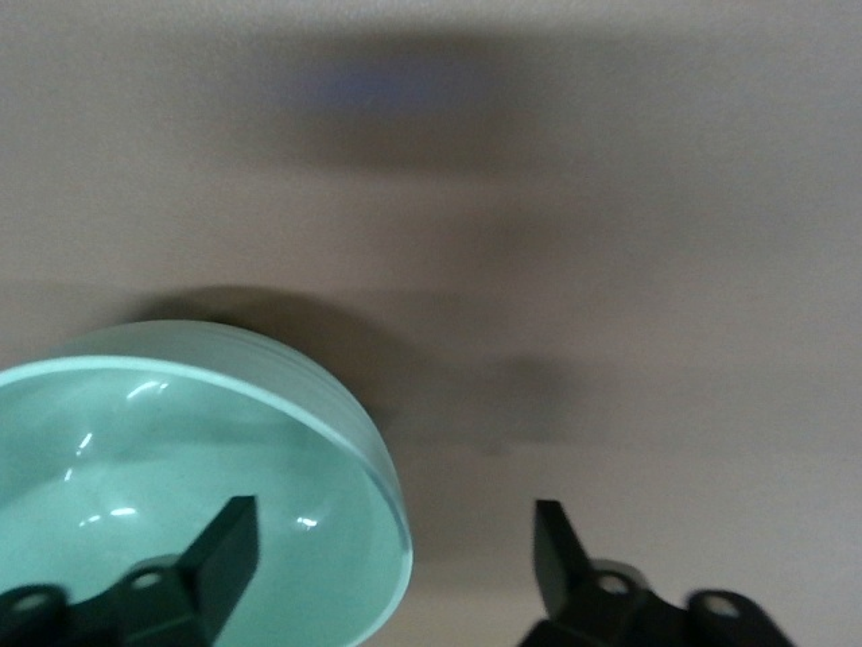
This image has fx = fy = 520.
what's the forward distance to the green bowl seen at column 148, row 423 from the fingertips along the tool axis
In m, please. 0.021 meters.
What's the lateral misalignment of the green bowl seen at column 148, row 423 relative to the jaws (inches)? Around 3.5 inches left.
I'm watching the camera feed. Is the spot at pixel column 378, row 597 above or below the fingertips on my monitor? In the picture, the spot at pixel column 378, row 597 is below the fingertips.
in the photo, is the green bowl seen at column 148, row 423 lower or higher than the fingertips The green bowl seen at column 148, row 423 is higher in the photo.
